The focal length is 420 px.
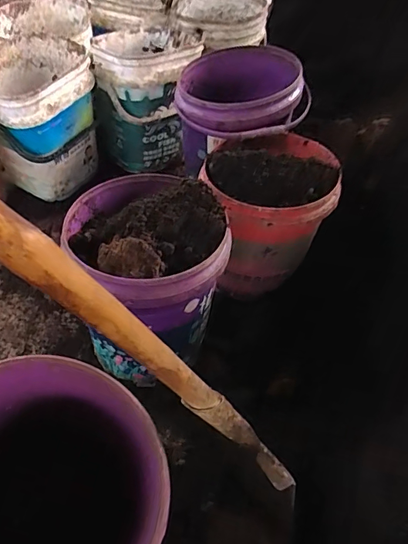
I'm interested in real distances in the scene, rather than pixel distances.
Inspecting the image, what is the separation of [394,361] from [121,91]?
3.305ft

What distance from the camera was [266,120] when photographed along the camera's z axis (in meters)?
1.135

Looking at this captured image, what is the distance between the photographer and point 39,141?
1199mm

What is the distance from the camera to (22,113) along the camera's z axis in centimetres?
112.7

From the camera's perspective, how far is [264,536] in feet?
2.258

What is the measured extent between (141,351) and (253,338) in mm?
656

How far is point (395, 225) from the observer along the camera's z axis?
1171 mm

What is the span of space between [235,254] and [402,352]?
386mm

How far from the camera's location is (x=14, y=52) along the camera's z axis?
1.305 metres

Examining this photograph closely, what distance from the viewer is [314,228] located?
974 mm

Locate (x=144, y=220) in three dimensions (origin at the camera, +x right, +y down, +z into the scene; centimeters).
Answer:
(-11.8, -8.3, 77.5)

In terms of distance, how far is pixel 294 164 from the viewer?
970mm

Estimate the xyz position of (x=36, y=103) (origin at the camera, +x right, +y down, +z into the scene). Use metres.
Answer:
(-0.453, -0.428, 1.124)

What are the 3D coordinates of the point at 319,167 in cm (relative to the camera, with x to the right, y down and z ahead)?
(21.7, -19.6, 99.0)

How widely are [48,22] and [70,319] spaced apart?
3.644 ft

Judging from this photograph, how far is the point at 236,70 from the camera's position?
129.8 cm

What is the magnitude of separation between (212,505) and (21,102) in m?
1.054

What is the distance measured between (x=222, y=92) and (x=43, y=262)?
3.588 feet
